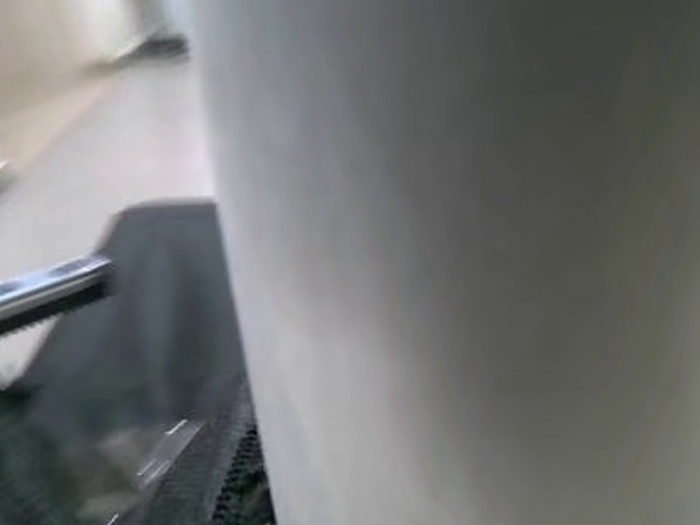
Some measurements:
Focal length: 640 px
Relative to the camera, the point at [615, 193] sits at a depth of 4 cm.
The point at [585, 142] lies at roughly 4 cm from the camera.
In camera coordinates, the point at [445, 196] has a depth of 4 cm.
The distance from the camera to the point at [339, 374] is 5 cm.
